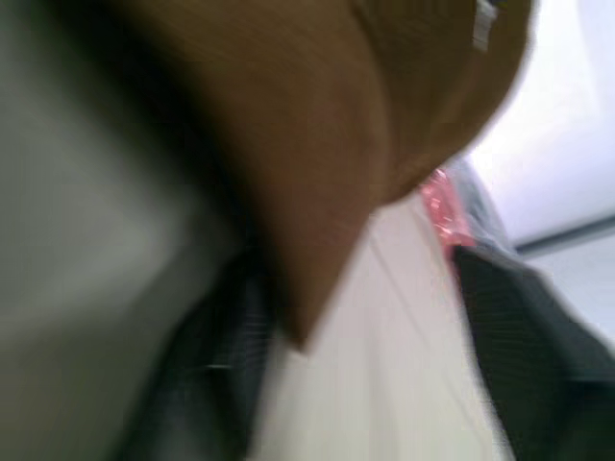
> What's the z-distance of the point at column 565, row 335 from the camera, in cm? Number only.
6.2
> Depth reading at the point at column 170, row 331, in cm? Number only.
6.7
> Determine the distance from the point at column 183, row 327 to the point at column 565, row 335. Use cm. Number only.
6.5
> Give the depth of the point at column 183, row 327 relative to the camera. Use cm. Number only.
6.8
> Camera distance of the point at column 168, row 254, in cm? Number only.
7.4
